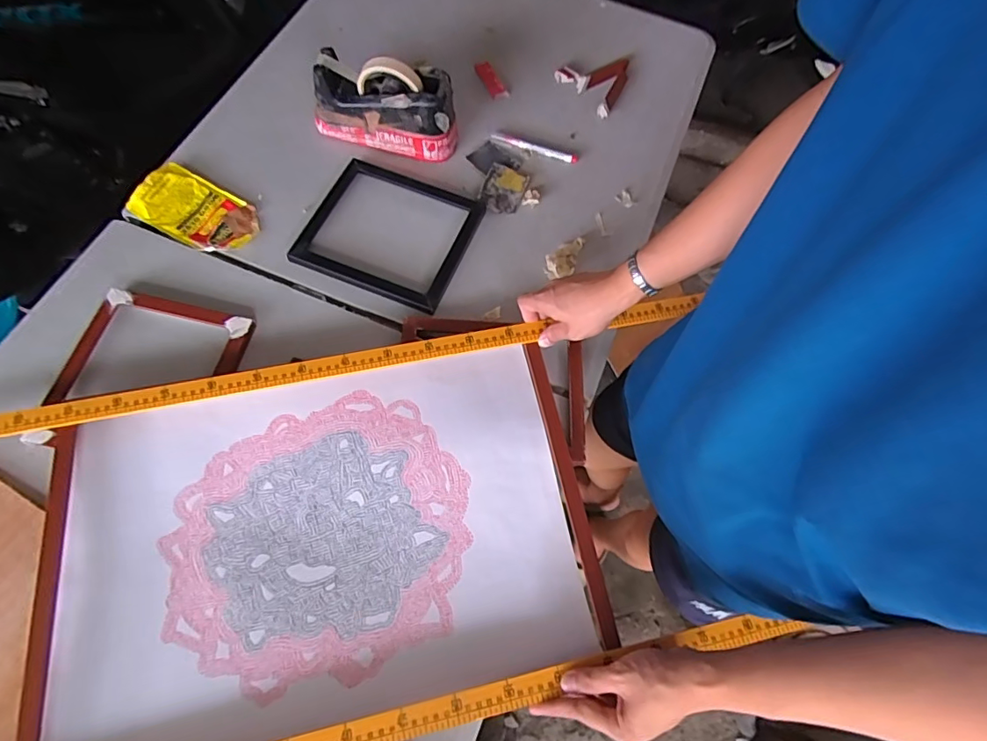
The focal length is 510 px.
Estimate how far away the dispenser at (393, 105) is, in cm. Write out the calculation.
Endpoints: (313, 88), (455, 120)
True size ~ 21.0 cm
Size in pixels = sqrt((455 - 313)**2 + (120 - 88)**2) = 146 px
Distance from the camera = focal length * true size / size in pixels = 510 * 21.0 / 146 = 73.4 cm
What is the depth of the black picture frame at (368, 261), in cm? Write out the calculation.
Endpoints: (318, 206), (461, 261)
True size ~ 21.3 cm
Size in pixels = sqrt((461 - 318)**2 + (261 - 206)**2) = 153 px
Distance from the camera = focal length * true size / size in pixels = 510 * 21.3 / 153 = 71.0 cm
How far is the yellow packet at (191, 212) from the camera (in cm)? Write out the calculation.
Endpoints: (139, 183), (252, 239)
True size ~ 17.3 cm
Size in pixels = sqrt((252 - 139)**2 + (239 - 183)**2) = 126 px
Distance from the camera = focal length * true size / size in pixels = 510 * 17.3 / 126 = 70.0 cm
